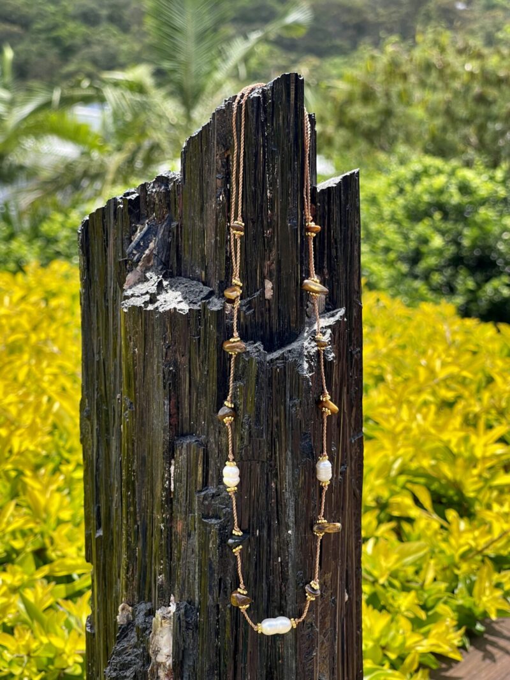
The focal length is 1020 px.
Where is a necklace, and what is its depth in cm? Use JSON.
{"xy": [238, 348], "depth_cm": 39.3}
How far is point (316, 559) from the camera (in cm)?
41.2
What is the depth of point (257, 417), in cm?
40.1
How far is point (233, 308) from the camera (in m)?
0.402
